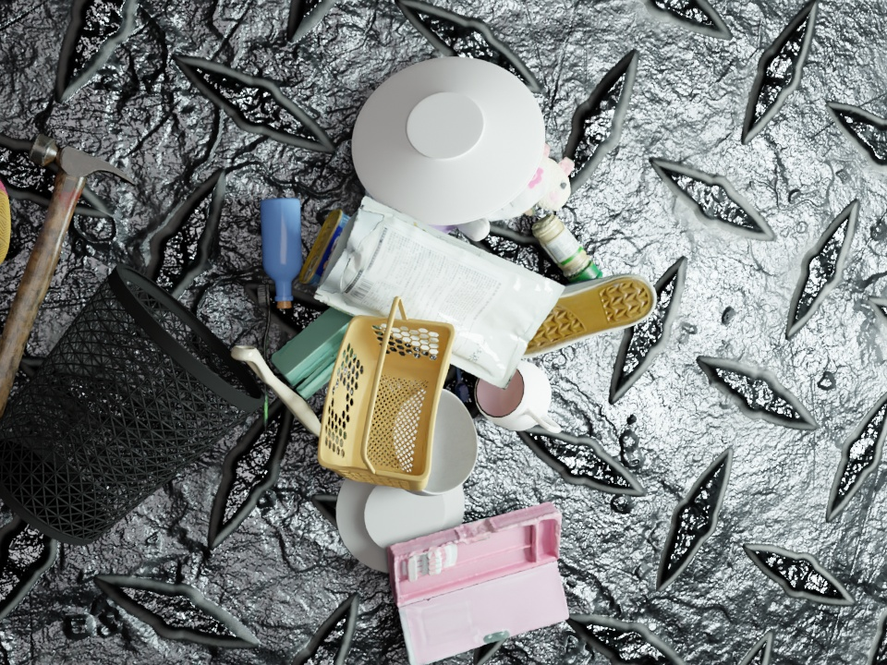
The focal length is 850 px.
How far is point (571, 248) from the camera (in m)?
1.080
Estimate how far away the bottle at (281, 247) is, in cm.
102.1
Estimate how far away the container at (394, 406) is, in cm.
93.0
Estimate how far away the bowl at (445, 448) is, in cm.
106.0
